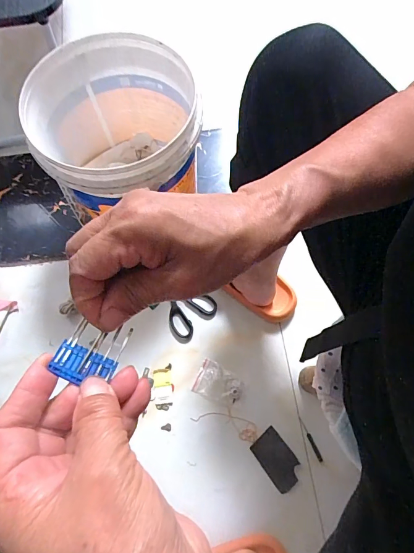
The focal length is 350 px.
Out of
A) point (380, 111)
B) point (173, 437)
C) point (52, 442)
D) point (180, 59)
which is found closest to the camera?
point (52, 442)

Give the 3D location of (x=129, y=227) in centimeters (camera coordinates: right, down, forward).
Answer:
(-3.7, -2.3, 16.6)

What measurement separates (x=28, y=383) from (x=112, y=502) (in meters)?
0.071

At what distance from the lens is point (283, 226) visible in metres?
0.199

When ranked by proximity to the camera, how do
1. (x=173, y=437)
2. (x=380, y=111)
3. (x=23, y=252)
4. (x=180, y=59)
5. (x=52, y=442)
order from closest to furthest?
1. (x=52, y=442)
2. (x=380, y=111)
3. (x=180, y=59)
4. (x=173, y=437)
5. (x=23, y=252)

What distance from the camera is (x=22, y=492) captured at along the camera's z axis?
138mm

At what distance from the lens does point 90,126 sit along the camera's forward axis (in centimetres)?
69.1

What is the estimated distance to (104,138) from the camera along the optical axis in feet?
2.407

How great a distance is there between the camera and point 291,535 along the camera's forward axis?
20.81 inches

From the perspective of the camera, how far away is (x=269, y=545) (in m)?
0.524

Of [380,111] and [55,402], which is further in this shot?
[380,111]

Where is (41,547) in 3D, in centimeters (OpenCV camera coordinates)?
(-5.9, 9.7, 12.5)

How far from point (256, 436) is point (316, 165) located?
508 mm

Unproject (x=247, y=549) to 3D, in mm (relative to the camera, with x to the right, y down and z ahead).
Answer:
(60, 406, 520)

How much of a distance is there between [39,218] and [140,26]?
415 mm

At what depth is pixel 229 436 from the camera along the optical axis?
1.955 ft

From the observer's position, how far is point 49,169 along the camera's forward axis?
1.650 feet

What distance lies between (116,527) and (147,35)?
0.652 meters

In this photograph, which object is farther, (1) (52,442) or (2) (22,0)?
(2) (22,0)

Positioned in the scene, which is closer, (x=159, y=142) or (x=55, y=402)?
(x=55, y=402)

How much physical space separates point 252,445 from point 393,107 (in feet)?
1.741

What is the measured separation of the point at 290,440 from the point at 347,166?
1.645ft

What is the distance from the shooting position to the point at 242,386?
24.23 inches
